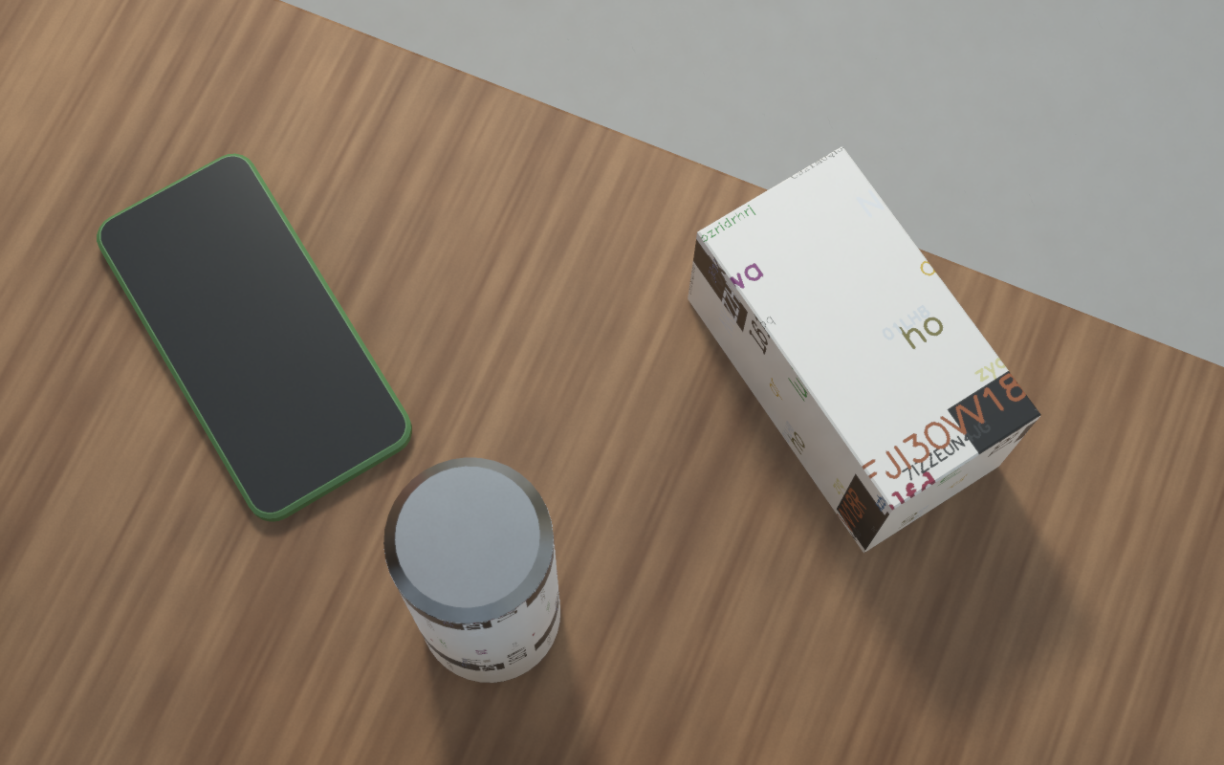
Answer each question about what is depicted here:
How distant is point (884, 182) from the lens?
153.8 centimetres

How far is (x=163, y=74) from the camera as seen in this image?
2.467ft

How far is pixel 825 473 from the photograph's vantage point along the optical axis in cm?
67.8

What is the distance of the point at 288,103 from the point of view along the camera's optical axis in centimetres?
74.8

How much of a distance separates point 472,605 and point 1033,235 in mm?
1072

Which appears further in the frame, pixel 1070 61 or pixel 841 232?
pixel 1070 61

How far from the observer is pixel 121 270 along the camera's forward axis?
71.6 centimetres

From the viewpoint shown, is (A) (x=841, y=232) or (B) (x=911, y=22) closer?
(A) (x=841, y=232)

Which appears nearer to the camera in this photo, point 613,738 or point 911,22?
point 613,738

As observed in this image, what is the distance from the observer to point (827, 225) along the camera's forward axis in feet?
2.154

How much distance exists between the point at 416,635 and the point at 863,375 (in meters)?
0.196

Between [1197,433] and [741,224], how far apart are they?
0.679ft

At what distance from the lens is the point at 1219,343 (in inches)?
58.88

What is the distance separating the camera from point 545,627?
628mm

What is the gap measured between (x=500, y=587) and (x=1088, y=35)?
3.897ft

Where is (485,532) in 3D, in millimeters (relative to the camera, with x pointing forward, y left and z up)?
(556, 39, -47)

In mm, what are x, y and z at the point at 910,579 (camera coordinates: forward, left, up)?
(689, -115, -76)
